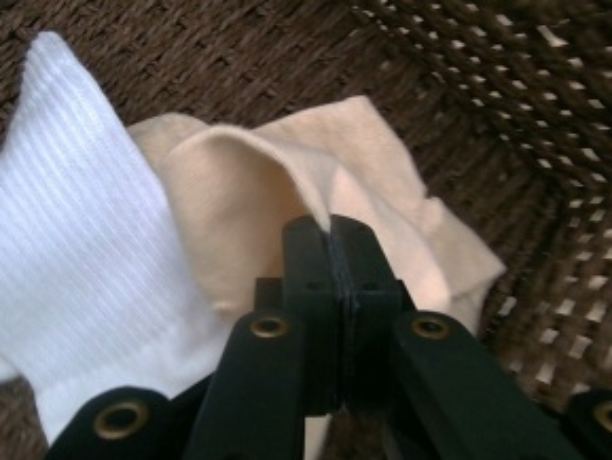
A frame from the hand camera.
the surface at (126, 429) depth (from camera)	5.5 centimetres
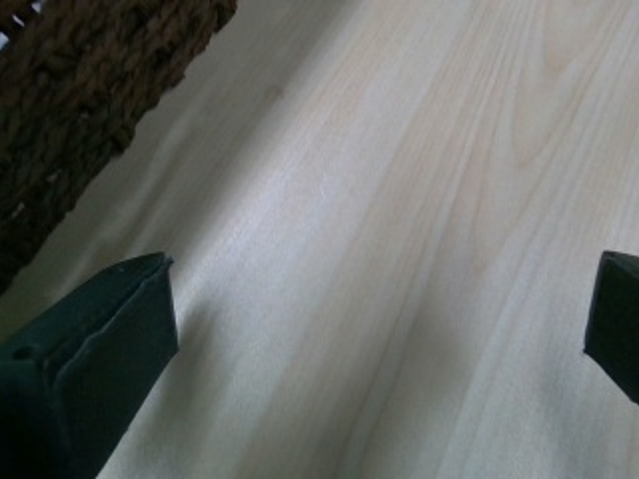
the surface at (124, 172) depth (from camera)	12.2 centimetres
